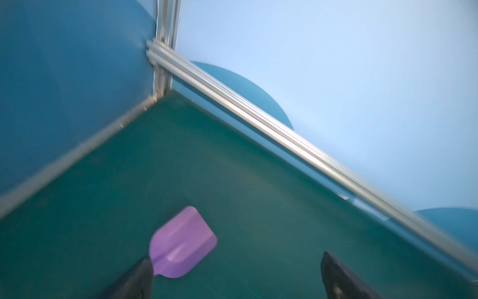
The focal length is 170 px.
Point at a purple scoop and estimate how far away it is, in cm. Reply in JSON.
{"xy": [183, 241], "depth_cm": 24.6}
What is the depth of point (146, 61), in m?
0.371
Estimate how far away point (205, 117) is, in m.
0.439
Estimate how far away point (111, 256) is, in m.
0.218
